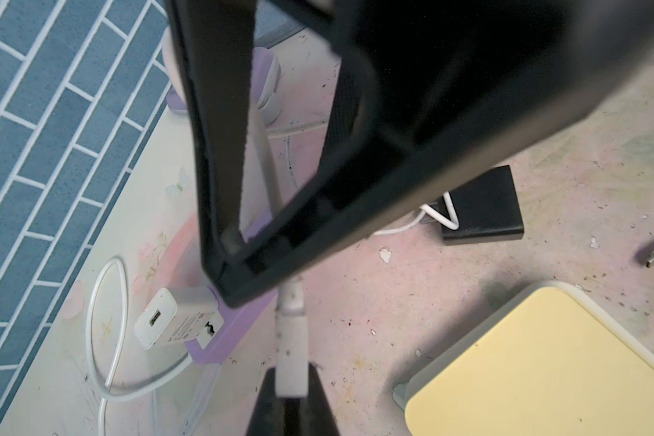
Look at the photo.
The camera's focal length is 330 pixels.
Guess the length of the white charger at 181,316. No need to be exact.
about 3 inches

